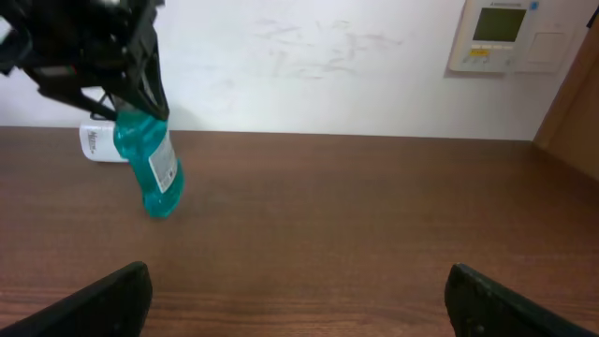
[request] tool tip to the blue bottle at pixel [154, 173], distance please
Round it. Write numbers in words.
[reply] Twenty-nine centimetres.
